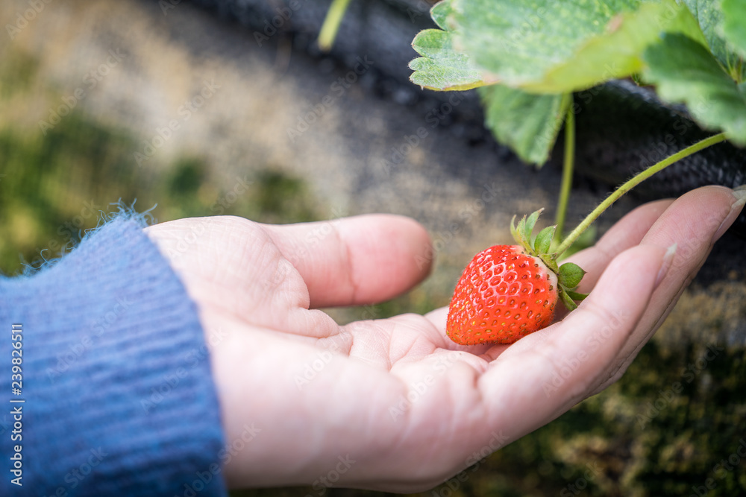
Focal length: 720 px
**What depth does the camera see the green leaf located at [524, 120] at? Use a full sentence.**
Measured from the camera, the green leaf located at [524, 120] is 228 millimeters away.

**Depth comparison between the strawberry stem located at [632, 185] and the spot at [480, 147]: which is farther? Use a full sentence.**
As for the strawberry stem located at [632, 185] and the spot at [480, 147], the farther away is the spot at [480, 147].

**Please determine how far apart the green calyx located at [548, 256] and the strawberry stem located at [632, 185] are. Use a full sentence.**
A string stretched from the green calyx located at [548, 256] to the strawberry stem located at [632, 185] would measure 26 millimeters.

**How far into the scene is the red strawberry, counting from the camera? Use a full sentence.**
The photo places the red strawberry at a depth of 177 millimeters.

